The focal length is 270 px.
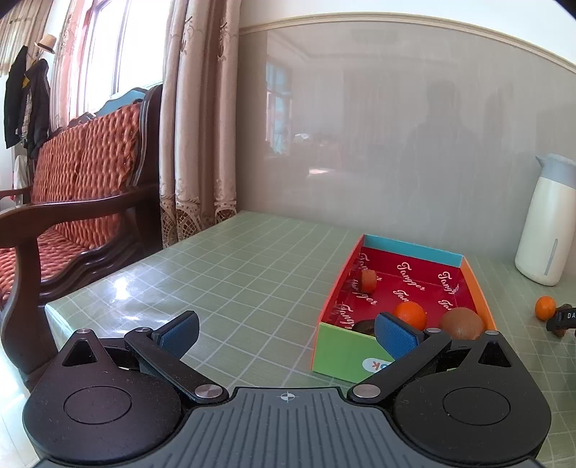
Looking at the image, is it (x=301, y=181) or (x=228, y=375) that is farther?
(x=301, y=181)

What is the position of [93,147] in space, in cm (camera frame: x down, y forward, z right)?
(-39.4, 78.2, -74.8)

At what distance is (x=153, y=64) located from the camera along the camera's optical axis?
859 millimetres

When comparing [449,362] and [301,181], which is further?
[301,181]

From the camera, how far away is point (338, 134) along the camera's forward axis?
23.30 inches

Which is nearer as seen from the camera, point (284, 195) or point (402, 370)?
point (402, 370)

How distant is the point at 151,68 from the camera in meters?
0.872

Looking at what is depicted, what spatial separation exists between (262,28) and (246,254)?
24.97 inches

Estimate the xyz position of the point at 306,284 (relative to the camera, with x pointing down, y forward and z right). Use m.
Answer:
(0.049, 0.367, 0.025)

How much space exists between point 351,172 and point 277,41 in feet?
1.373

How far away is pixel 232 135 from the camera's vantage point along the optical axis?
0.644 metres

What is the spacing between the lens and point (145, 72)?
35.27 inches

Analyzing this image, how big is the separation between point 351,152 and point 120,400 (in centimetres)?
63.6

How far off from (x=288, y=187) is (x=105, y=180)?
2.017ft

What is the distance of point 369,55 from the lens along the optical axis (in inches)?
19.34

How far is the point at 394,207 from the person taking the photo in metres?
0.592

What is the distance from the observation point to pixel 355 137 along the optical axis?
0.578 metres

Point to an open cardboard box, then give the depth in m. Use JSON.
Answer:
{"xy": [346, 351], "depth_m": 0.197}
